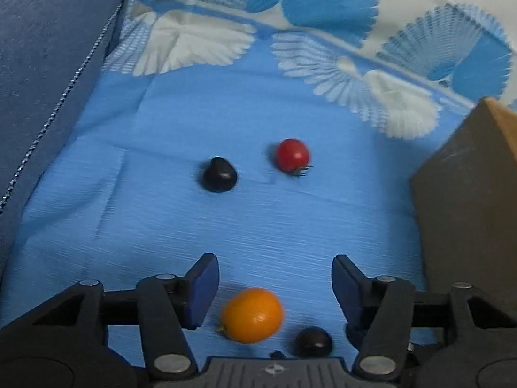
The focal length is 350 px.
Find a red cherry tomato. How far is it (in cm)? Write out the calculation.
Pixel: (292, 154)
Edges: (273, 157), (311, 157)
Size in the image = 311 − 273 = 38 px
True size ≈ 3.4 cm
Distance from the camera = focal length × true size / size in the image = 350 × 3.4 / 38 = 31.3 cm
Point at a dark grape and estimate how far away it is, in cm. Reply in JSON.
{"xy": [314, 340], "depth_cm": 21.8}
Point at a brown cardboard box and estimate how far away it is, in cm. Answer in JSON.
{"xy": [516, 239], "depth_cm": 22.2}
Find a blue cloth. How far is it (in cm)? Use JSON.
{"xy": [174, 219], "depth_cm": 25.8}
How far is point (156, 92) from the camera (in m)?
0.320
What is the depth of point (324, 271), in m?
0.278
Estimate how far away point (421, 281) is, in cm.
30.8
